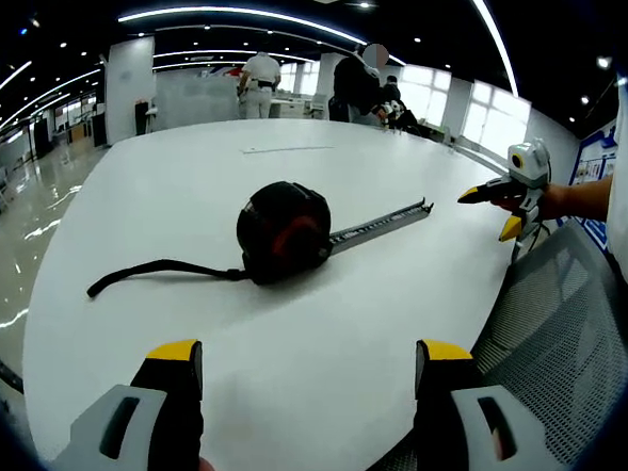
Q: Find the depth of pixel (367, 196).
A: I'd say 15.8 inches.
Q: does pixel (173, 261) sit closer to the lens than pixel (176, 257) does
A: Yes.
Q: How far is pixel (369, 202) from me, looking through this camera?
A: About 15.0 inches.
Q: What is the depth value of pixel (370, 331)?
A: 7.0 inches from the camera.
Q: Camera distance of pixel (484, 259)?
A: The depth is 11.5 inches.
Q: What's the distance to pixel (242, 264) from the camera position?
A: It's about 8.7 inches away.
